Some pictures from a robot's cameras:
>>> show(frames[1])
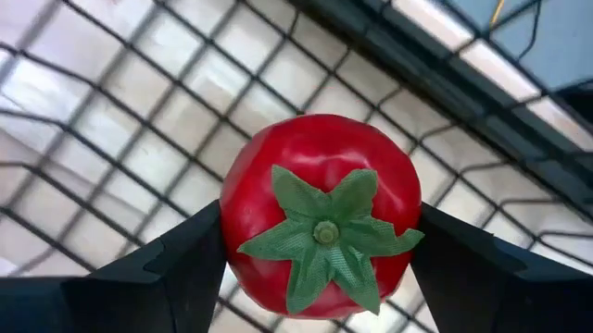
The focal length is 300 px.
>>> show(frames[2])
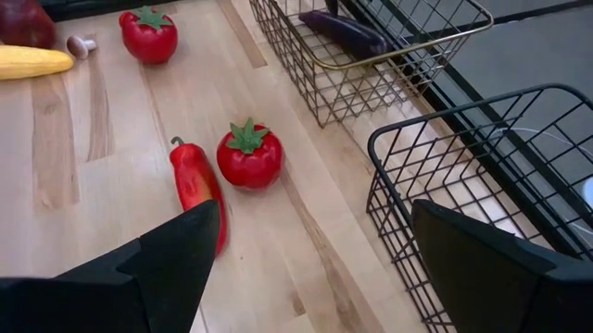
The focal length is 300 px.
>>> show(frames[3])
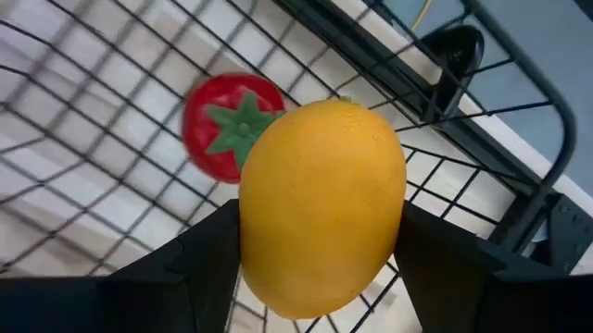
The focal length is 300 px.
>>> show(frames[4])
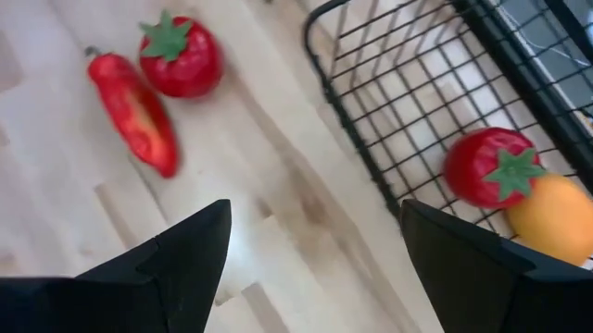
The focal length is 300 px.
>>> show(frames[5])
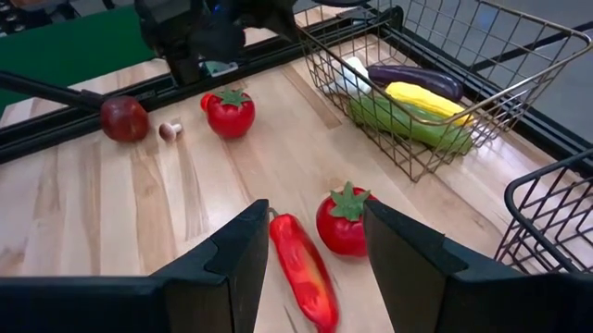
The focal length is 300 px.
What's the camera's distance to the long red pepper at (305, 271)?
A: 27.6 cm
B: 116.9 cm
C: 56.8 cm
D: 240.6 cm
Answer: A
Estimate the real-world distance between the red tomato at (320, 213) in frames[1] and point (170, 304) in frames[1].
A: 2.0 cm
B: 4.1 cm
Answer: B
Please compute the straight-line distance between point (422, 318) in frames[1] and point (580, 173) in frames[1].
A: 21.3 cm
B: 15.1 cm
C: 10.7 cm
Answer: C
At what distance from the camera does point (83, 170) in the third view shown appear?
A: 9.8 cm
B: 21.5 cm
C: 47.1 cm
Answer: B
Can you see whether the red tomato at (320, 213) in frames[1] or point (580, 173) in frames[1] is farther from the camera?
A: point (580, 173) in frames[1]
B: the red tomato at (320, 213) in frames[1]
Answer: A
